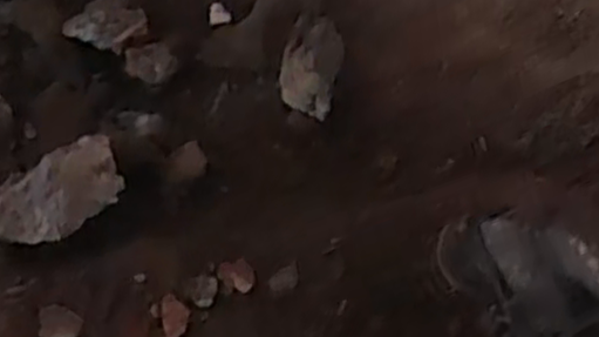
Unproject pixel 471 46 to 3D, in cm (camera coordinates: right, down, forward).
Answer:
(10.1, -7.1, 51.8)

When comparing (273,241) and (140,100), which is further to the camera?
(140,100)

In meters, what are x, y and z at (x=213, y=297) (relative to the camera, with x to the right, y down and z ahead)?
(-0.043, 0.065, 0.441)

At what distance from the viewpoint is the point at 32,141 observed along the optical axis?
19.28 inches

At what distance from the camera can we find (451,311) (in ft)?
1.441

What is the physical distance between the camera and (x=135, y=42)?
503 millimetres

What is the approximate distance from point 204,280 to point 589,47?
260mm

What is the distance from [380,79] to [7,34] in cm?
21.6

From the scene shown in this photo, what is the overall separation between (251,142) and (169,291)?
0.104 m

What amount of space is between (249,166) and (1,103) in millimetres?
143

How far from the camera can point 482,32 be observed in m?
0.521

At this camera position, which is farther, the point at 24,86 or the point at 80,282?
the point at 24,86

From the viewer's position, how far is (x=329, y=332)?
438mm

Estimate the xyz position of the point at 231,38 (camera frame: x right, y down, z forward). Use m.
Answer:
(-0.040, -0.076, 0.517)

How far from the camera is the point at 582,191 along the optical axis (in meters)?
0.466

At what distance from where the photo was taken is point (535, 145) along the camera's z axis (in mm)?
496

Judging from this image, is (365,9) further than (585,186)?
Yes

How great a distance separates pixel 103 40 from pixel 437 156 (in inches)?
7.88

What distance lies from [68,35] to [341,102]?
0.161 m

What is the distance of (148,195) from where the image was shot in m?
0.482

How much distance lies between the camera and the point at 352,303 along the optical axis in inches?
17.45
